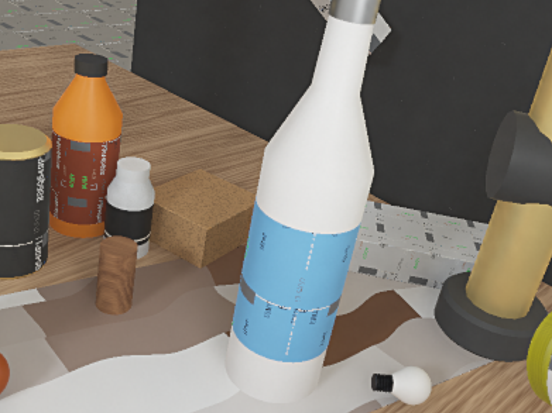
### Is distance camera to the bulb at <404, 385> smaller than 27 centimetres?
no

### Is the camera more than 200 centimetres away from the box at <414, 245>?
no

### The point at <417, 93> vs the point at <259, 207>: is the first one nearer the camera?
no

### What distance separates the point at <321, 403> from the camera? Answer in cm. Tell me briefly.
Somewhere near 54.2 centimetres.

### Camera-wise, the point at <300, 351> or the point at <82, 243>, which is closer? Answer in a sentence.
The nearer one is the point at <300, 351>.

